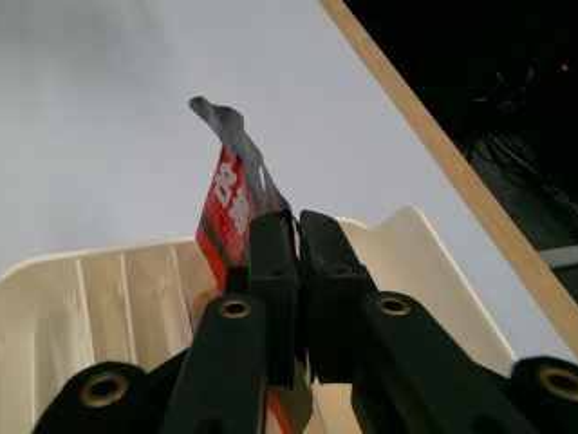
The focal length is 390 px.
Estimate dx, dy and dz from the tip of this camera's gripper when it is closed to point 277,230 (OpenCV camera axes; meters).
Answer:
(-0.003, -0.003, -0.012)

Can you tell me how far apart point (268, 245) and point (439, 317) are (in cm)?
17.3

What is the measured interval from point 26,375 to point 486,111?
1.86 meters

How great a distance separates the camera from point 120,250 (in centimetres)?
20.2

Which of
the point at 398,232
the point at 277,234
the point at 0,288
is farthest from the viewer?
the point at 398,232

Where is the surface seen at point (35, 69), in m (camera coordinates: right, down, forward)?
(-0.223, -0.130, 0.326)

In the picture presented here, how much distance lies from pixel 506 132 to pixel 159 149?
6.490 ft

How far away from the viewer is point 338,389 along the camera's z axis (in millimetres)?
207

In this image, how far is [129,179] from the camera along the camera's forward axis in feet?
0.97

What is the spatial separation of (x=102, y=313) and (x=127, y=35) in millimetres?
304

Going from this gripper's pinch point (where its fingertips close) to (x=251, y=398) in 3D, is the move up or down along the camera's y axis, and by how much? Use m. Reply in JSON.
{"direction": "down", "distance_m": 0.017}

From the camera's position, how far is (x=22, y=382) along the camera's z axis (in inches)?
7.59

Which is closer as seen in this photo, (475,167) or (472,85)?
(472,85)

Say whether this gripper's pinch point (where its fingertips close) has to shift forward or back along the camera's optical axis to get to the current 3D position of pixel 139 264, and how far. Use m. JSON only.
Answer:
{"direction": "forward", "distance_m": 0.106}

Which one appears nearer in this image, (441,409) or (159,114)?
(441,409)

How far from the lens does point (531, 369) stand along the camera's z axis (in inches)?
2.34

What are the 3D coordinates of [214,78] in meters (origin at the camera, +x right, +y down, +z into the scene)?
(-0.077, -0.142, 0.399)

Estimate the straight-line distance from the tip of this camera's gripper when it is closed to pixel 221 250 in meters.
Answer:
0.05

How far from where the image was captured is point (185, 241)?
21.9cm

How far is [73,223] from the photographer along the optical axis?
0.26 meters

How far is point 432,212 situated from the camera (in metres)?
0.39

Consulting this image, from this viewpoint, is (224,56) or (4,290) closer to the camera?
(4,290)

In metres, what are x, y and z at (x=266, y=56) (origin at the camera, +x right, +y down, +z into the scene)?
(-0.027, -0.185, 0.452)

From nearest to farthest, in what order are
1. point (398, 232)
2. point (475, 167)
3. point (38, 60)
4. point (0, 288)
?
point (0, 288) < point (398, 232) < point (38, 60) < point (475, 167)

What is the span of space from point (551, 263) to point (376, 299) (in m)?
1.63

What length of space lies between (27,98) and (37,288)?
0.636 feet

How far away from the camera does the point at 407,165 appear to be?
41.8 centimetres
